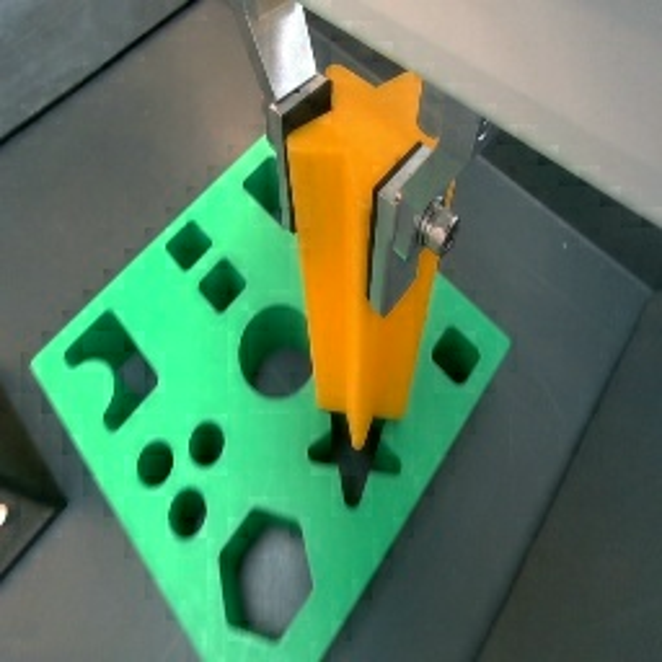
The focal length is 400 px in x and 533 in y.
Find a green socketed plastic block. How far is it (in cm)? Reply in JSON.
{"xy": [190, 404], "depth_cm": 25.0}
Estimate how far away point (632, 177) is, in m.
0.065
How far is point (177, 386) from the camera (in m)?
0.254
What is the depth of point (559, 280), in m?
0.340
